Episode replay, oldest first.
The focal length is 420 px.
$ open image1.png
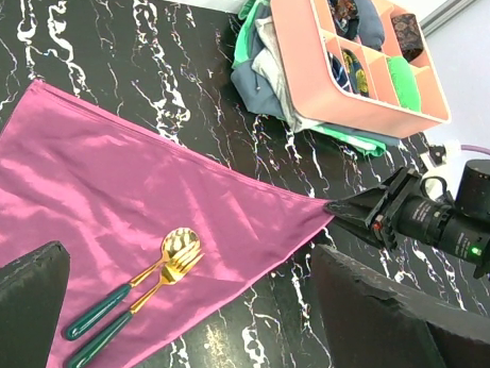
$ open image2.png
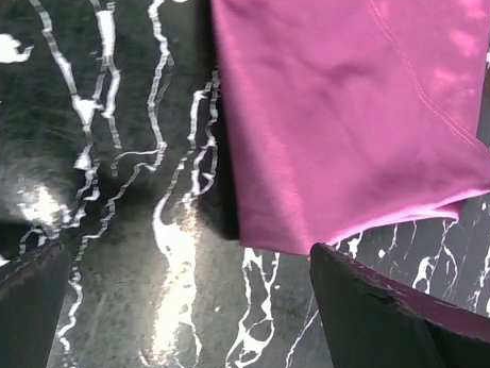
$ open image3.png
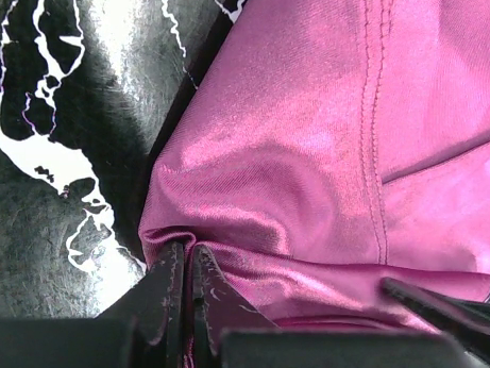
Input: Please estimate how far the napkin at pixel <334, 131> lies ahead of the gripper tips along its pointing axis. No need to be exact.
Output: 3 centimetres.
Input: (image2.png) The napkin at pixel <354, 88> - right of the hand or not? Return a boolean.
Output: True
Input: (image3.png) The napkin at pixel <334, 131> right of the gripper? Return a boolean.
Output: True
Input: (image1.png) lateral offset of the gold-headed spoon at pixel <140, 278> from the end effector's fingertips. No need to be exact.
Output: Left: 6 centimetres.
